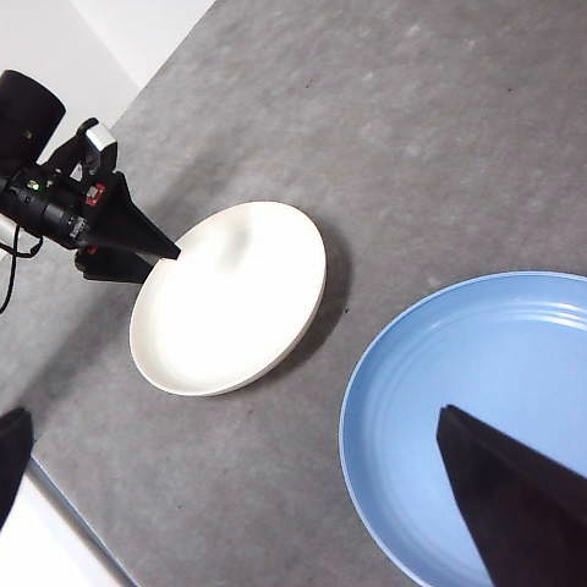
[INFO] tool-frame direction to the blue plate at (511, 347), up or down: down
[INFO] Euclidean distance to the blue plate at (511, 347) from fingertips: 10.8 in
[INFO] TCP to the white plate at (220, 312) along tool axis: 13.5 in
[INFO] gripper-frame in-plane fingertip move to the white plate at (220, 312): left 0.5 in, then down 4.8 in
